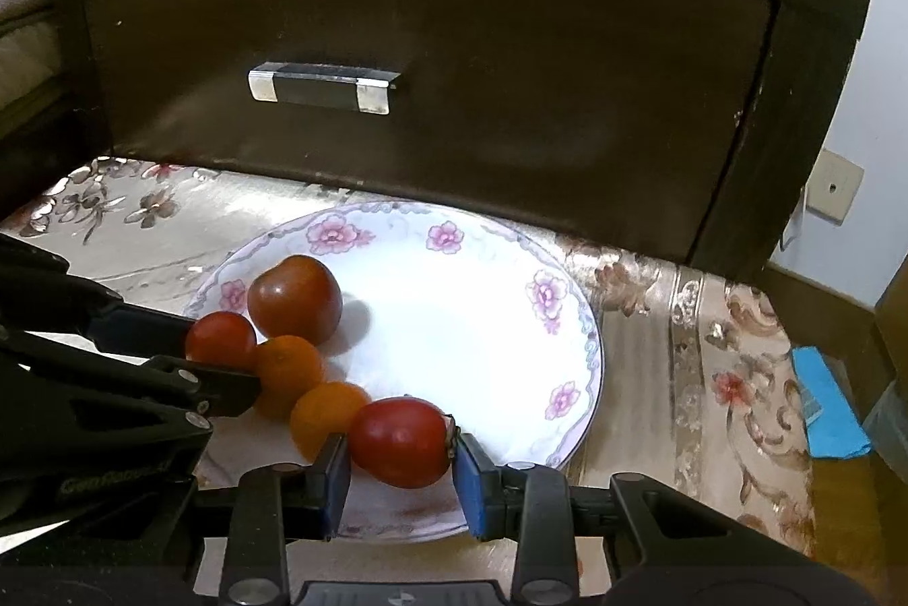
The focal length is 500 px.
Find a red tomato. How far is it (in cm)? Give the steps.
Pixel: (399, 434)
Endpoints: (396, 397), (399, 486)
Size in the image = √((399 - 396)² + (486 - 397)²) = 89 px
Actual size ≈ 2.5 cm
Depth = focal length · actual size / size in the image = 500 · 2.5 / 89 = 14.0 cm
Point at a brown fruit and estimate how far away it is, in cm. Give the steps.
Pixel: (294, 297)
Endpoints: (248, 290), (341, 304)
Size in the image = √((341 - 248)² + (304 - 290)²) = 94 px
Actual size ≈ 4.2 cm
Depth = focal length · actual size / size in the image = 500 · 4.2 / 94 = 22.3 cm
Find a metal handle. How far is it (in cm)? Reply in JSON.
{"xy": [343, 87], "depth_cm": 24.2}
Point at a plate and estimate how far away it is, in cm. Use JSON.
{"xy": [459, 313], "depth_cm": 23.8}
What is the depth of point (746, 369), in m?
0.217
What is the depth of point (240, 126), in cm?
30.2
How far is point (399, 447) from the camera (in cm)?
13.0
